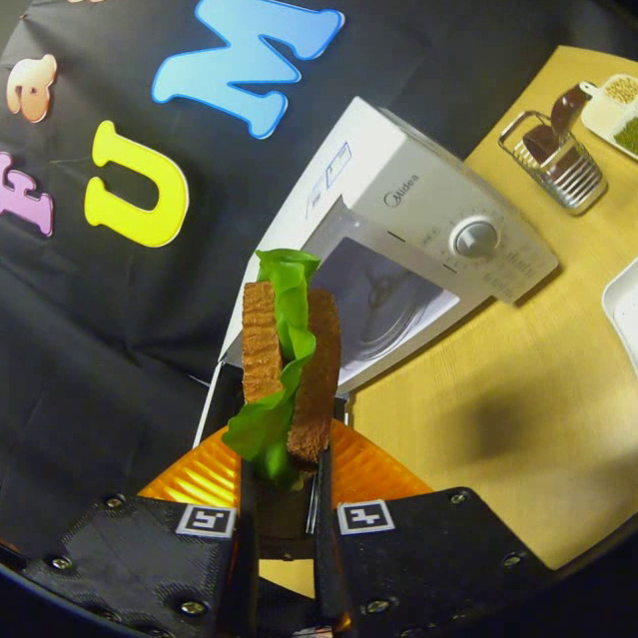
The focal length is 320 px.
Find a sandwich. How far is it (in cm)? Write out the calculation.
Position in the image: (292, 341)
Edge pixels: (242, 362), (337, 376)
Size in pixels = √((337 - 242)² + (376 - 362)²) = 96 px
Actual size ≈ 3.8 cm
Distance from the camera = focal length × actual size / size in pixels = 320 × 3.8 / 96 = 12.7 cm
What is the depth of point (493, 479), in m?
0.211
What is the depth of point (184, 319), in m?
0.884
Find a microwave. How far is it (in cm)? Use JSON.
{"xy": [424, 242], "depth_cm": 25.3}
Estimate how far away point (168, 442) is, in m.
0.894
